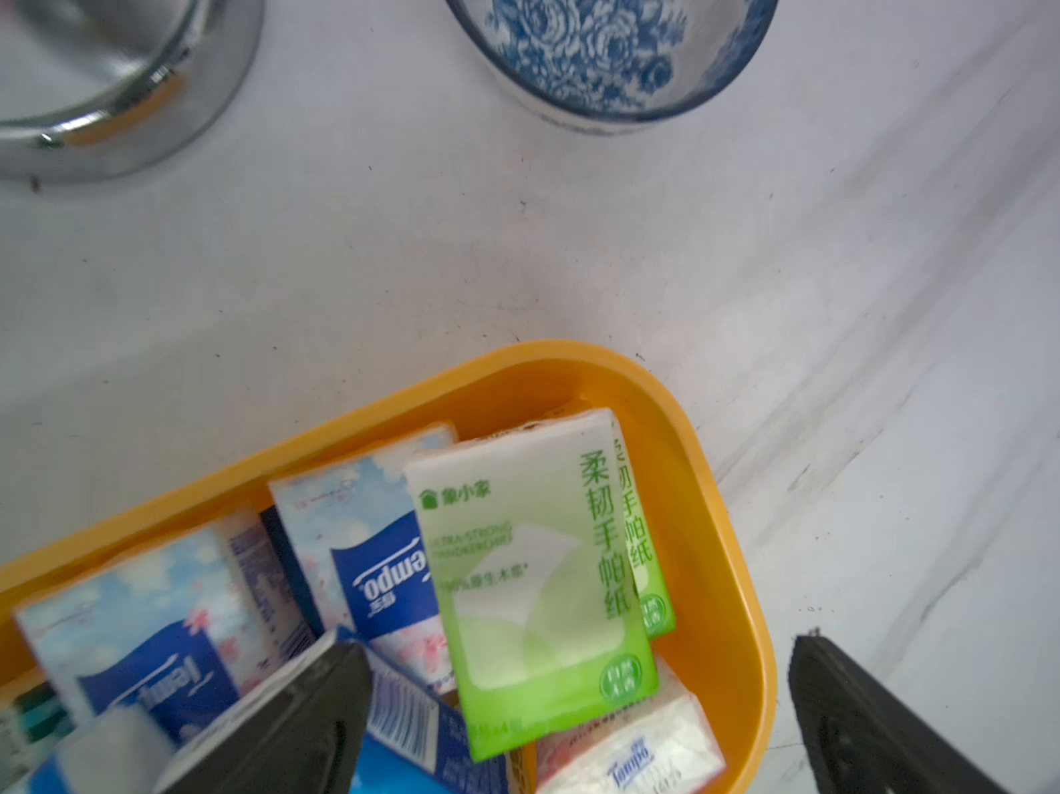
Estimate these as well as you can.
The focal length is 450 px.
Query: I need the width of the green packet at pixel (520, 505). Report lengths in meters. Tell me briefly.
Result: About 0.05 metres, judging by the image.
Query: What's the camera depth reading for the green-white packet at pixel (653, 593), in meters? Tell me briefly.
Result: 0.14 metres, roughly.
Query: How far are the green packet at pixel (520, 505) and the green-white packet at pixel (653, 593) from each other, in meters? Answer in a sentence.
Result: I get 0.06 metres.
